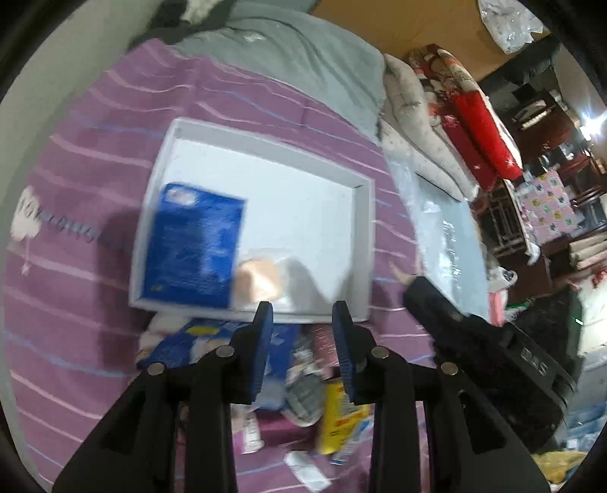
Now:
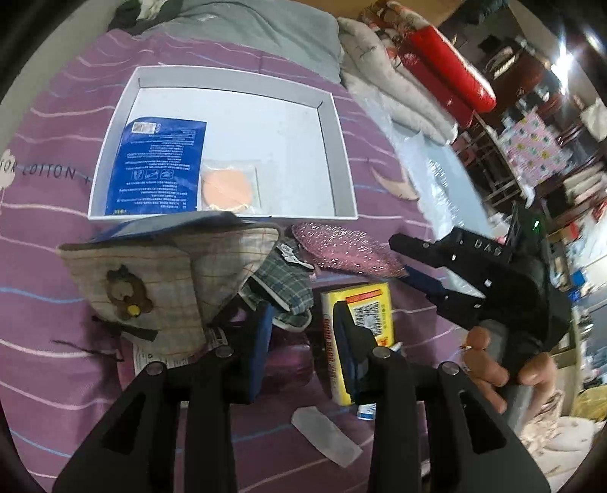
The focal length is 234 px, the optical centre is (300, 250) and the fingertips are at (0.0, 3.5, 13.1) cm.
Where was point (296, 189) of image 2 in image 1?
[319, 283]
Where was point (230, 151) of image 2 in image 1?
[265, 234]
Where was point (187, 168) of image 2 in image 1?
[224, 254]
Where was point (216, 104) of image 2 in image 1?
[256, 175]
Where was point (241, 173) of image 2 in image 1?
[274, 265]
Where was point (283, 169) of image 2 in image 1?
[312, 261]
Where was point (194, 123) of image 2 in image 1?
[233, 200]
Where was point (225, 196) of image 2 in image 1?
[257, 287]
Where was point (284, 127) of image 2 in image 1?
[319, 211]
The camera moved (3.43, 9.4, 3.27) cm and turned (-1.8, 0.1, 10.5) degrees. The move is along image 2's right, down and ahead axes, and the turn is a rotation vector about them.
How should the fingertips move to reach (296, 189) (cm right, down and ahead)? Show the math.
Same point in image 1: (319, 283)
Lens distortion: small
Without the rotation = (319, 283) rotated by (1.8, -0.1, -10.5) degrees = (324, 272)
Shift in y = 272 - 189 = 83 px
Pixels from centre = 272 - 250 = 22 px
Depth = (focal length * move down - pixels from centre * move ahead) / shift = (234 * 9.4 - 22 * 3.27) / 83 = (2199.6 - 71.94) / 83 = 2127.66 / 83 = 25.6 cm
Right of the camera = (x - centre x) * depth / focal length = (296 - 300) * 25.6 / 234 = -0.4 cm
Down from the camera = (y - centre y) * depth / focal length = (189 - 250) * 25.6 / 234 = -6.7 cm
From the fingertips = (right, down, depth) - fingertips = (-0.4, -6.7, 25.6) - (0.0, 3.5, 13.1) = (-0.4, -10.2, 12.5) cm
Would closing now pinch that exact spot? no
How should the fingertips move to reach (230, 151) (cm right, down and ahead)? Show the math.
Same point in image 1: (265, 234)
Lens distortion: too large to triangulate
Depth: about 23.2 cm
Right of the camera: about -7.7 cm
Down from the camera: about -10.9 cm
From the fingertips = (right, down, depth) - fingertips = (-7.7, -10.9, 23.2) - (0.0, 3.5, 13.1) = (-7.7, -14.4, 10.1) cm
Would closing now pinch that exact spot? no
